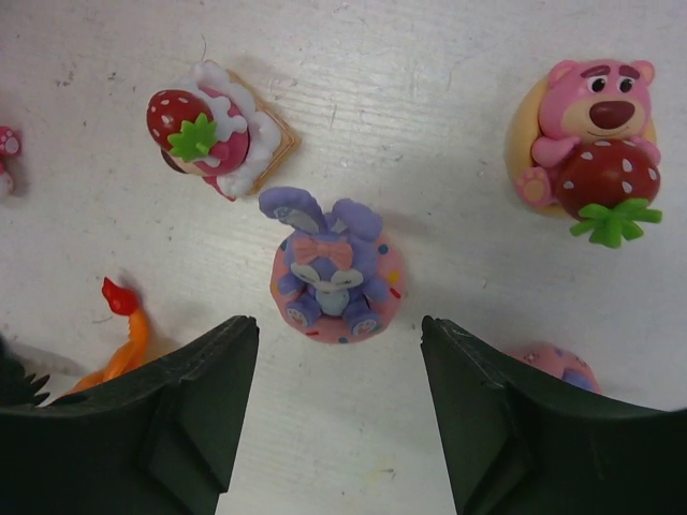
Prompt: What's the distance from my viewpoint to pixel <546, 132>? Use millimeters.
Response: 158 millimeters

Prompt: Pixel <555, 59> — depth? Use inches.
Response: 6.9 inches

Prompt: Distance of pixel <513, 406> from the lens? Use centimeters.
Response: 7.9 centimeters

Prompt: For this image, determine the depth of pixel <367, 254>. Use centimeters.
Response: 15.9 centimeters

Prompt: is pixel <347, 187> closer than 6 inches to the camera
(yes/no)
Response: no

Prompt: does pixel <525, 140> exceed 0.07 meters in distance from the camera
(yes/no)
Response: yes

